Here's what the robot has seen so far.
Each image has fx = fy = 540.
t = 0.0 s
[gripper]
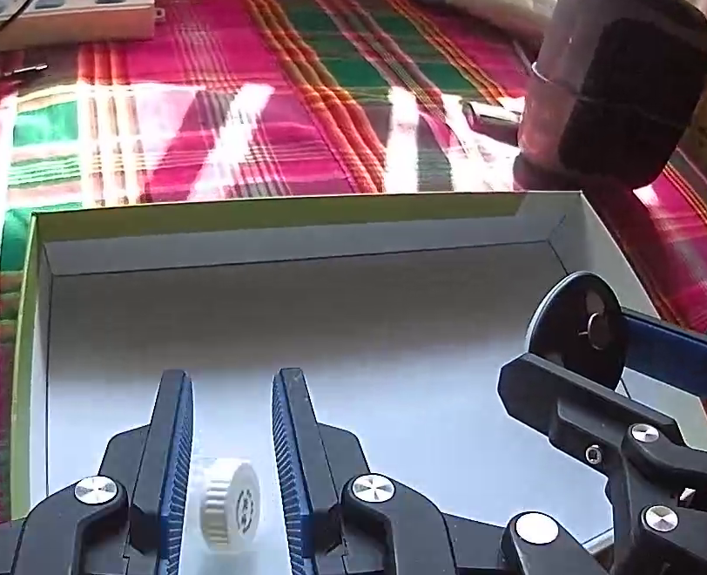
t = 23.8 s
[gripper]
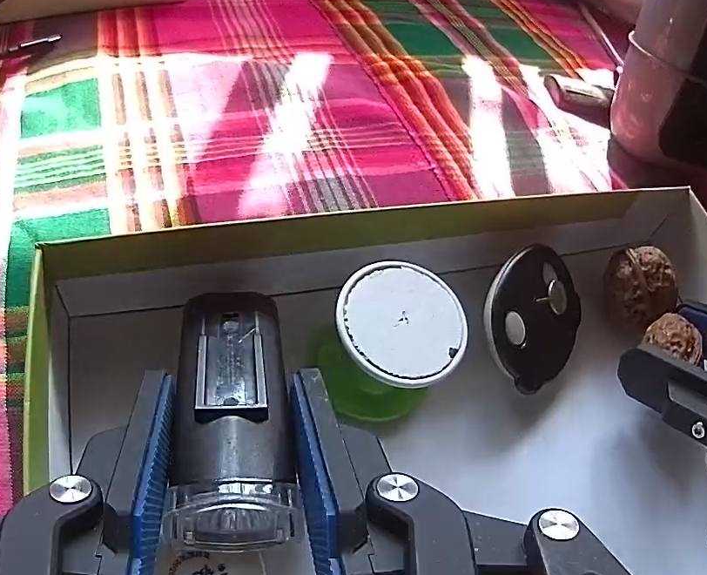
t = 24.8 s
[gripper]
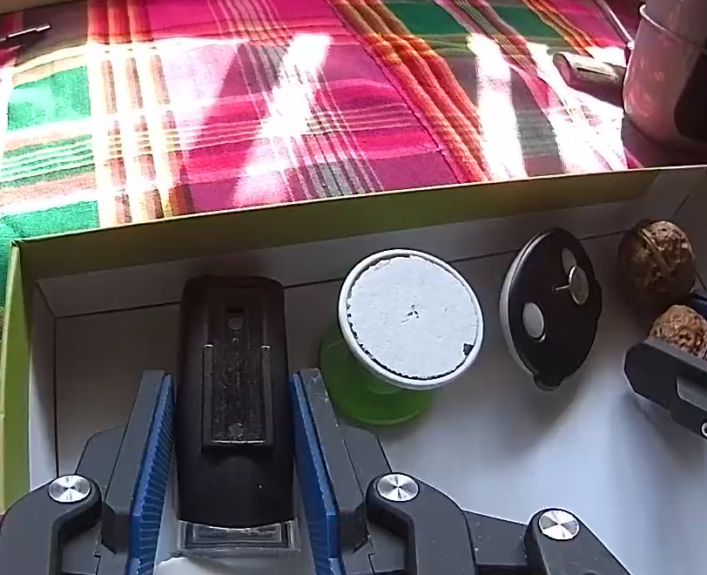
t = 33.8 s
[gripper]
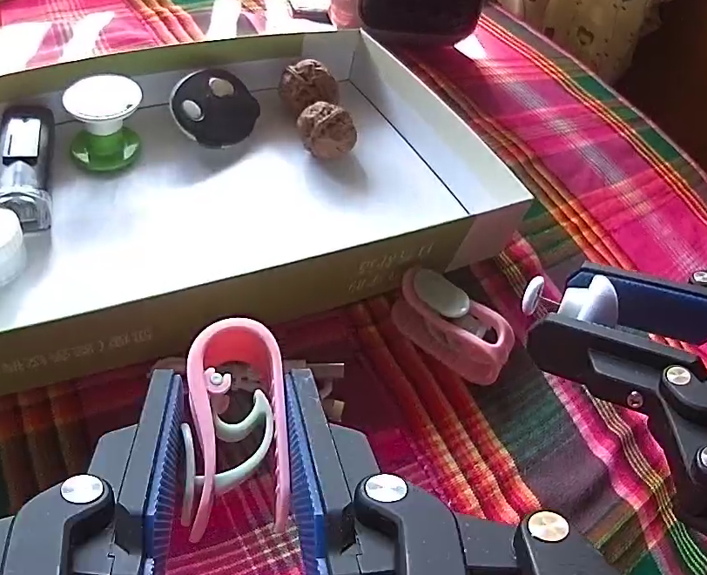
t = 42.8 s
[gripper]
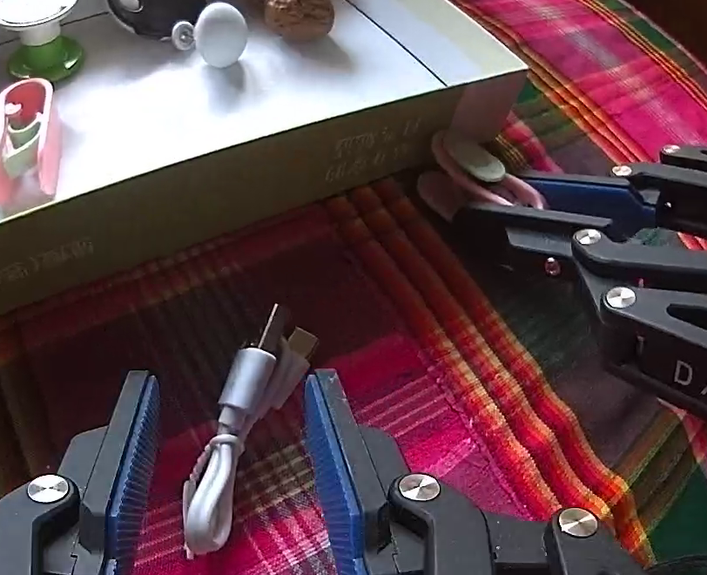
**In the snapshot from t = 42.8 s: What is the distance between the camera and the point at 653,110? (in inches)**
approximately 10.3 in

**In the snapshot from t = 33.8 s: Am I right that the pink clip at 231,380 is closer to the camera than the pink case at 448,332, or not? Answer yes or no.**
yes

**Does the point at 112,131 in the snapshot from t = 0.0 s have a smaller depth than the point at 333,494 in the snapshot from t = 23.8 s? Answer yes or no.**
no

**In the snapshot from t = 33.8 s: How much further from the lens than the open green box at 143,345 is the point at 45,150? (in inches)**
approximately 1.3 in

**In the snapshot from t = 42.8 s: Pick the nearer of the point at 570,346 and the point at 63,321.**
the point at 63,321

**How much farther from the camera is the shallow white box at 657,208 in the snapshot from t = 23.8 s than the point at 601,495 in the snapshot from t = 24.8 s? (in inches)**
2.3 in

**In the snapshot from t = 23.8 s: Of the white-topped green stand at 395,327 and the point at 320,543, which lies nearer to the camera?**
the point at 320,543

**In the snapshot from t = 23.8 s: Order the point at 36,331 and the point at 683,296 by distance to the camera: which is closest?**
the point at 36,331

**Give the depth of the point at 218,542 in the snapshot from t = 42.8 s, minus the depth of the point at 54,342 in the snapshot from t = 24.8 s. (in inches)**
-0.9 in

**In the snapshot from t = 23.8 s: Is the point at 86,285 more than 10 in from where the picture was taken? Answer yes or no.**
no

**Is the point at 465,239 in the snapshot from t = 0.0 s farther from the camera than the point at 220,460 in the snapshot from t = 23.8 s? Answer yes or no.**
yes

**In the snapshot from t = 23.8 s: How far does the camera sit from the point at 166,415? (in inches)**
approximately 4.0 in

